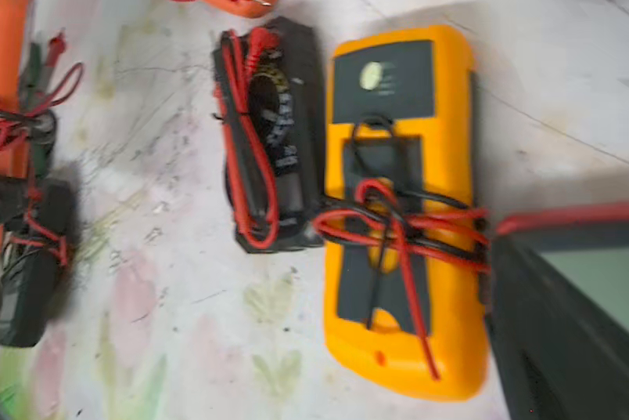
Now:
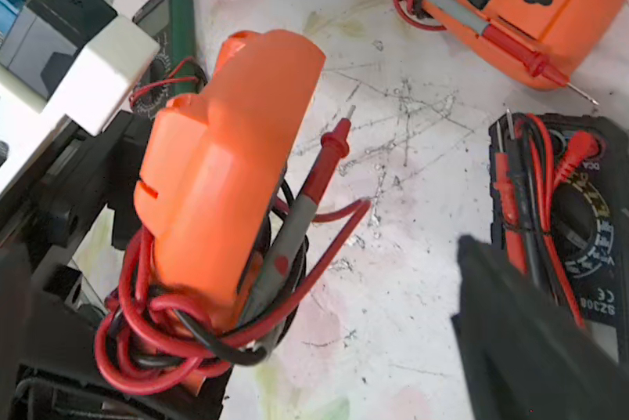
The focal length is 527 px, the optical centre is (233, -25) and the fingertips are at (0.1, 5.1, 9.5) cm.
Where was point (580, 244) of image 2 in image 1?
[272, 118]
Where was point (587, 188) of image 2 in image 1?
[274, 73]
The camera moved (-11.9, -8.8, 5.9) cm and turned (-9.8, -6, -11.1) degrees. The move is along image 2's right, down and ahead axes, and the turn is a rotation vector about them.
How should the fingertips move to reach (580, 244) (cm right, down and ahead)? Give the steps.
In image 1: (272, 118)
Lens distortion: small
Without the rotation = (272, 118) rotated by (9.8, 6, 11.1) degrees = (307, 36)
Parallax in x = 307 - 580 = -273 px
Pixels from centre = 307 - 233 = 74 px
Depth = (focal length × move right - pixels from centre × move ahead) / parallax = (527 × (-11.9) - 74 × 5.9) / (-273) = (-6271.3 - 436.6) / (-273) = -6707.9 / (-273) = 24.6 cm
Right of the camera ≈ 16.2 cm
Down from the camera ≈ 11.7 cm
From the fingertips = (right, down, depth) - fingertips = (16.2, 11.7, 24.6) - (0.1, 5.1, 9.5) = (16.1, 6.6, 15.1) cm
If I closed now, would that point be between the fingertips? no
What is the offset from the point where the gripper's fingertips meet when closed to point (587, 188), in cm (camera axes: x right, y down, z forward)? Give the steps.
In image 1: (274, 73)
Lens distortion: small
Without the rotation = (274, 73) rotated by (9.8, 6, 11.1) degrees = (318, -6)
Parallax in x = 318 - 587 = -269 px
Pixels from centre = 318 - 233 = 85 px
Depth = (focal length × move right - pixels from centre × move ahead) / parallax = (527 × (-11.9) - 85 × 5.9) / (-269) = (-6271.3 - 501.5) / (-269) = -6772.8 / (-269) = 25.2 cm
Right of the camera ≈ 17.0 cm
Down from the camera ≈ 9.5 cm
From the fingertips = (right, down, depth) - fingertips = (17.0, 9.5, 25.2) - (0.1, 5.1, 9.5) = (16.9, 4.4, 15.7) cm
If I closed now, would that point be between the fingertips? no
